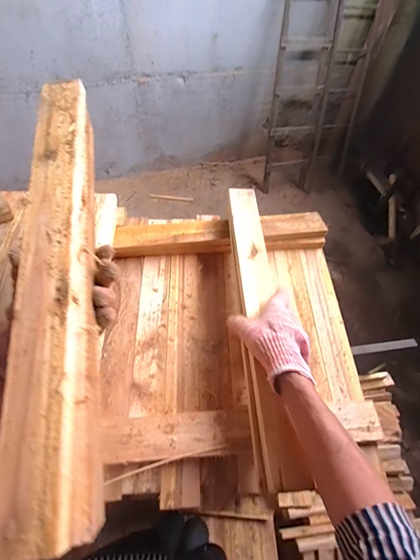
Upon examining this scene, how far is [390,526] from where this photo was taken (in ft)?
0.855

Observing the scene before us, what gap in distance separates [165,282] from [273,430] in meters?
0.313

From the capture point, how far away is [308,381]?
0.353 m

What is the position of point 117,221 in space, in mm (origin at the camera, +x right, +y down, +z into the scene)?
(-182, -117, 608)

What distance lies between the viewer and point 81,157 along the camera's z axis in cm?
37.0

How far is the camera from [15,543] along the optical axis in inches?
8.45

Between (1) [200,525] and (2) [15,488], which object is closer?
(2) [15,488]

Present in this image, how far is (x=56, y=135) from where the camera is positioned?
372mm

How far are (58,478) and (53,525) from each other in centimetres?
2.8

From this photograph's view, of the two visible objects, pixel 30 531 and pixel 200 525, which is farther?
pixel 200 525

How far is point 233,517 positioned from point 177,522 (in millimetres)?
200

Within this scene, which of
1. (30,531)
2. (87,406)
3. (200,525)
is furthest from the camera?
(200,525)

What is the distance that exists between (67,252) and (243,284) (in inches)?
10.79

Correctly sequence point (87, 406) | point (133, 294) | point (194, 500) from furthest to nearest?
point (133, 294) → point (194, 500) → point (87, 406)

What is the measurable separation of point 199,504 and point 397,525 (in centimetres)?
23.9

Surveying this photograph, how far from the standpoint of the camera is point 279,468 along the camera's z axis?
36.2 centimetres

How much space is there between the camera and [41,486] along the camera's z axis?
0.229 m

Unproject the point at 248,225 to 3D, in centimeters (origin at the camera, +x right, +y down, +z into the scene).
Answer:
(7.2, -10.1, 56.7)

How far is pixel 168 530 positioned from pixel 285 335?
1.079 meters

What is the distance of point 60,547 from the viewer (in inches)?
8.51

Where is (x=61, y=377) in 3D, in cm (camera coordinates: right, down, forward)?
(-12.5, 8.2, 25.9)

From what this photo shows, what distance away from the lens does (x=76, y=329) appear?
285 millimetres
